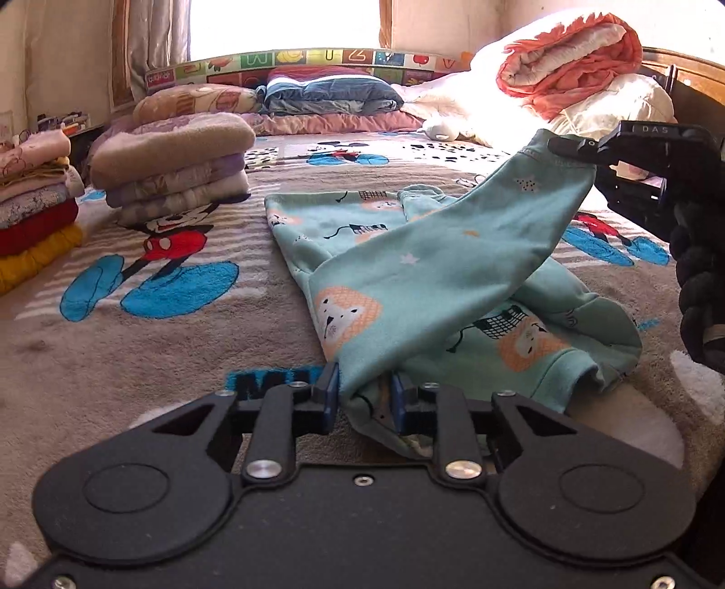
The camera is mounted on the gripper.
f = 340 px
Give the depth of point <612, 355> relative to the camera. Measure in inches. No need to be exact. I'd say 7 in.
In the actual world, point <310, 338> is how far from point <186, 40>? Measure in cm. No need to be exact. Close to 184 cm.
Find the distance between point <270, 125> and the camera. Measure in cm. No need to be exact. Looks like 114 cm.
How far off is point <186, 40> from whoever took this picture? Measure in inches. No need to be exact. Estimated at 46 in.
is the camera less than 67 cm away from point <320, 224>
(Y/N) Y
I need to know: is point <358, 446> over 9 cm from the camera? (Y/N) Y
